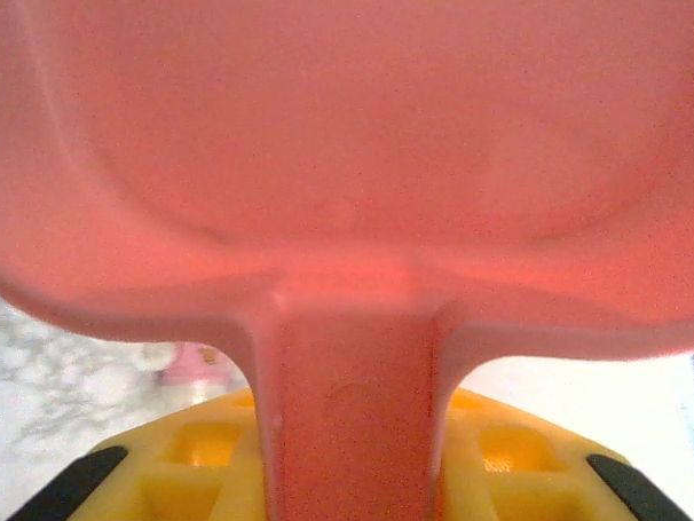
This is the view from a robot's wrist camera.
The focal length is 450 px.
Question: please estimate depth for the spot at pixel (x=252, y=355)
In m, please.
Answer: I'd estimate 0.061 meters.

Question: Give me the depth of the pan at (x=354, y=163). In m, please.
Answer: It's 0.099 meters away.

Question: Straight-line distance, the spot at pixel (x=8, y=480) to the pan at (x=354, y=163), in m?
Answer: That's roughly 0.526 meters.

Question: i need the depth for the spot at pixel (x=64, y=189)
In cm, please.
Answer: 9.3 centimeters.

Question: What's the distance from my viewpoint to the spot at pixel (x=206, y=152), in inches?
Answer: Close to 4.0 inches.

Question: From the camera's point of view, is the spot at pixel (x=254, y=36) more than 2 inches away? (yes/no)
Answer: Yes

